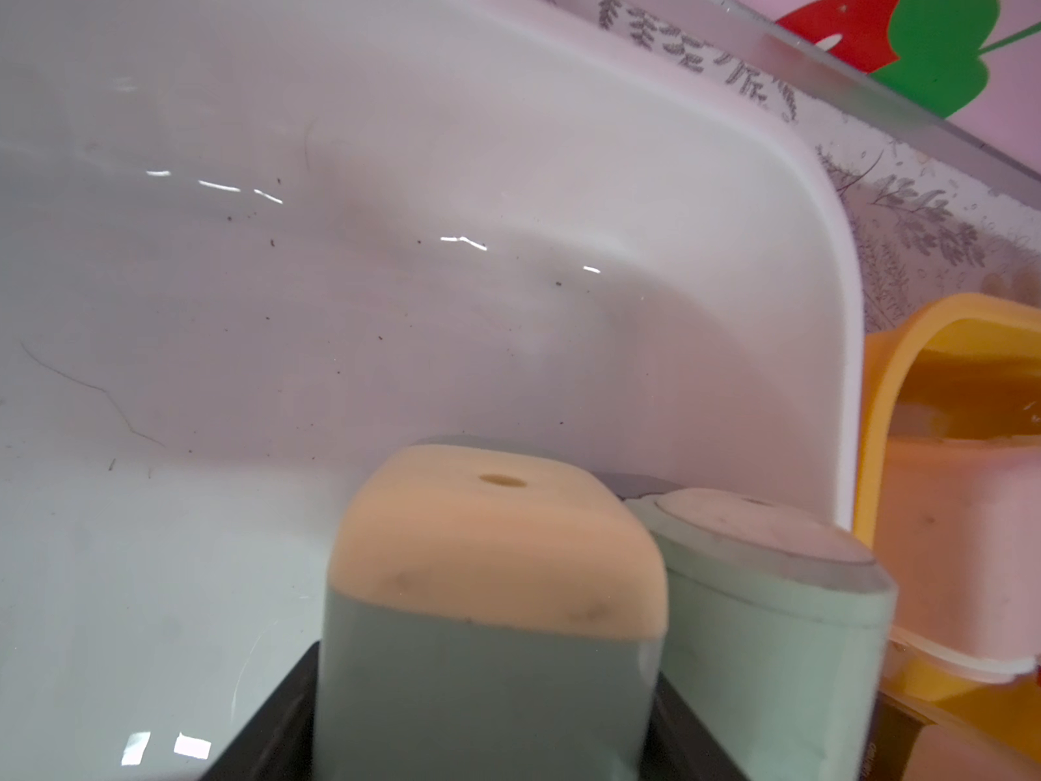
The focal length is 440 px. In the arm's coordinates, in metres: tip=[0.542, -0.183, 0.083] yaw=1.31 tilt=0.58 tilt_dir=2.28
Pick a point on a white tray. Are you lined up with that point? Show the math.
White tray: pixel (155, 356)
Going straight down, the gripper lands at: (415, 558)
Offset right in the picture ≈ -0.075 m
Offset up in the picture ≈ 0.064 m
Picture right, in the arm's axes = (cos(yaw), sin(yaw)) = (cos(1.31), sin(1.31)) = (0.258, 0.966)
Picture up, in the arm's axes = (-sin(yaw), cos(yaw)) = (-0.966, 0.258)
Move = offset right * picture right + offset up * picture up = -0.075 * (0.258, 0.966) + 0.064 * (-0.966, 0.258) = (-0.081, -0.056) m
Goal = tip + move = (0.542, -0.183) + (-0.081, -0.056) = (0.461, -0.239) m
Distance to move = sqrt((-0.081)^2 + (-0.056)^2) = 0.098 m
Lined up (within 0.02 m)? 0.098 >= 0.02, so no
